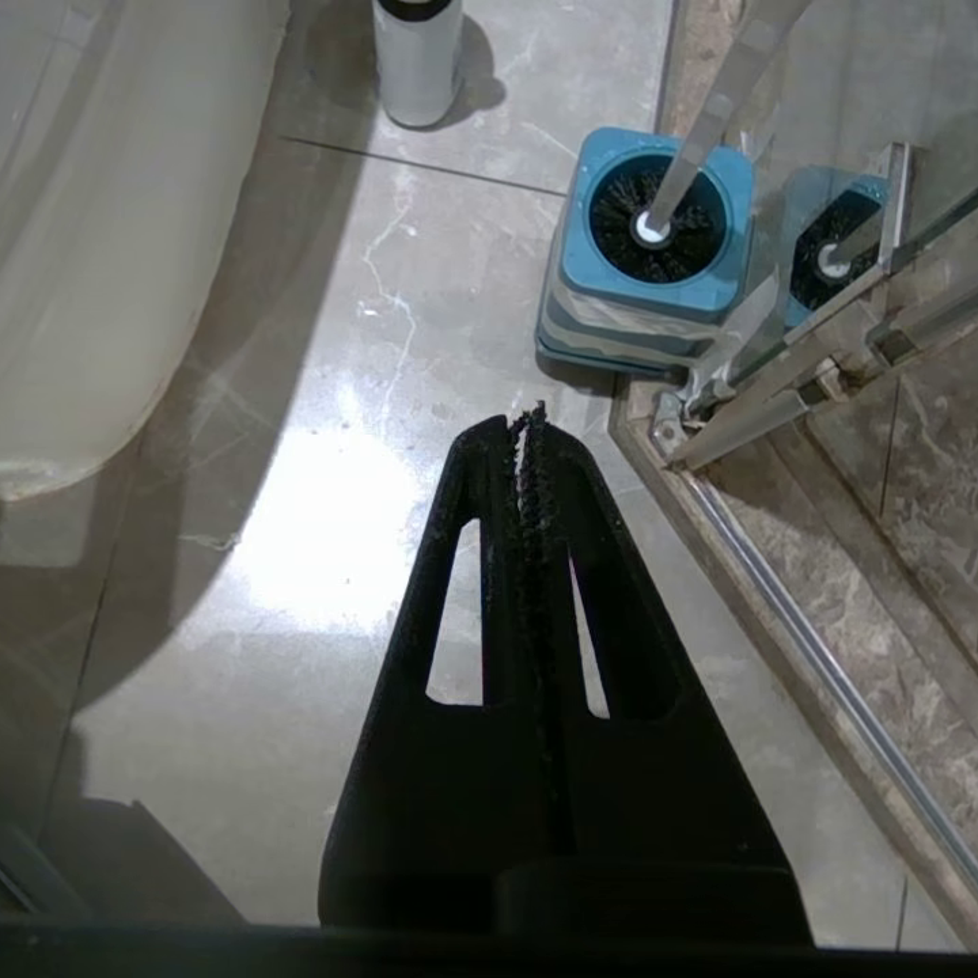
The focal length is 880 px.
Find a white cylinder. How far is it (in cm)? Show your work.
Pixel: (414, 53)
Edge pixels: (376, 64), (459, 64)
Size in the image = 459 - 376 = 83 px
True size ~ 5.2 cm
Distance from the camera = focal length * true size / size in the image = 880 * 5.2 / 83 = 55.1 cm
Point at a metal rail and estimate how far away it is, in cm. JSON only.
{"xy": [913, 313], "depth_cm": 28.3}
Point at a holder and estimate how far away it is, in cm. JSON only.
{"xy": [641, 292], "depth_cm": 45.2}
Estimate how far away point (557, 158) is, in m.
0.631
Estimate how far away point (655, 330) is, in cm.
48.4
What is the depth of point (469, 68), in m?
0.626
